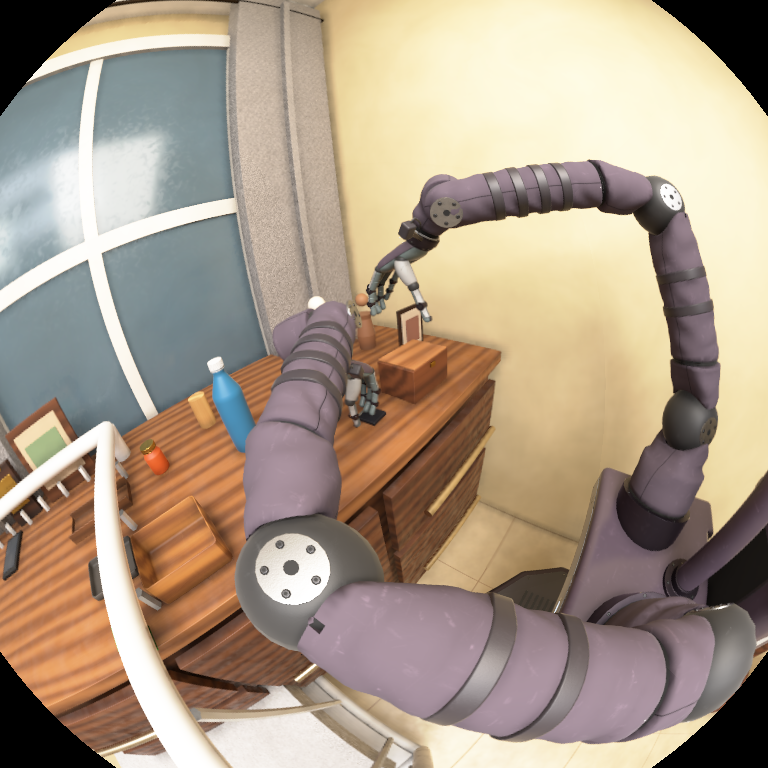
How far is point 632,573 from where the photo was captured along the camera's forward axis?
0.796 ft

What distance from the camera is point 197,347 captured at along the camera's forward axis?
856 millimetres

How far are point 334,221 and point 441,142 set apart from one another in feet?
1.82

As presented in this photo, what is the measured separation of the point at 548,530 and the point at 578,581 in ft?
3.46

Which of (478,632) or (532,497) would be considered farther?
(532,497)

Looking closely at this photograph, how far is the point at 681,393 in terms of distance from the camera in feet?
0.90

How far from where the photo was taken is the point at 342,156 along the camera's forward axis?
0.91 metres

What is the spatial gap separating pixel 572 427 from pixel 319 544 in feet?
3.25

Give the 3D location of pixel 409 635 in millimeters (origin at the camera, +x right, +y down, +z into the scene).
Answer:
(12, 118, 95)

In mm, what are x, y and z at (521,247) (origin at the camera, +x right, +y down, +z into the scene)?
(408, -405, 701)

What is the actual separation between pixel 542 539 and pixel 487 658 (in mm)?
1352

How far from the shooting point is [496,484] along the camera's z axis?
1.20 m

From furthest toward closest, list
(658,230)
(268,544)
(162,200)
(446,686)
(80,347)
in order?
(162,200) → (80,347) → (658,230) → (268,544) → (446,686)

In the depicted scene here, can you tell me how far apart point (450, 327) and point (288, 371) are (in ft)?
2.75

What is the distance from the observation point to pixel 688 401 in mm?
254

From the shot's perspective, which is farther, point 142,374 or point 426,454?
point 142,374

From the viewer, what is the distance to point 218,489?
0.48 meters

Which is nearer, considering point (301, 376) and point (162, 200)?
point (301, 376)

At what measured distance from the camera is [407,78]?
22.26 inches

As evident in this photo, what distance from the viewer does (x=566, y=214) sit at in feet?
1.84

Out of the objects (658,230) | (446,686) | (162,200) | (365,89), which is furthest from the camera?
(365,89)

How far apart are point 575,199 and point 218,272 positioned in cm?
104.0

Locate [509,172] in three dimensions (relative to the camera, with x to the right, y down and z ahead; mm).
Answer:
(170, -286, 279)
